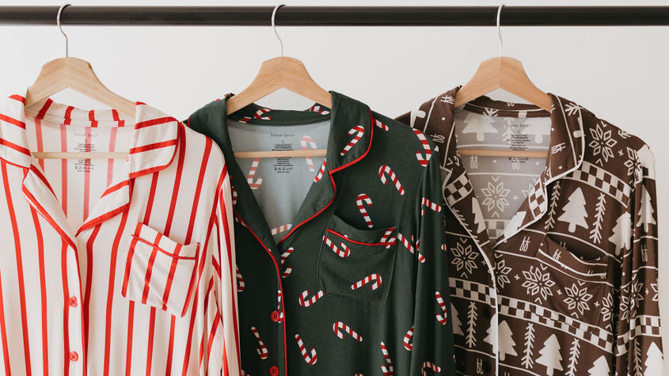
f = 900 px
How far back from the lens is the wooden hanger at pixel column 76, row 83?
1. 2 ft
2. 4 ft
3. 1 ft
Answer: 2
Compute the depth of the chest pocket at pixel column 357, row 260 in camera coordinates.
1. 2 ft
2. 4 ft
3. 15 ft
4. 8 ft
Answer: 2
What is the distance between the camera and pixel column 262, row 312?
1. 18 ft
2. 9 ft
3. 4 ft
Answer: 3
Say the depth of pixel column 483, row 238.
1. 1 ft
2. 4 ft
3. 7 ft
4. 2 ft
Answer: 2
How far into the scene is pixel column 343, row 302, counting from the camera?
1. 3 ft
2. 6 ft
3. 4 ft
Answer: 3
depth from camera for pixel column 374, row 157
1. 6 ft
2. 4 ft
Answer: 2
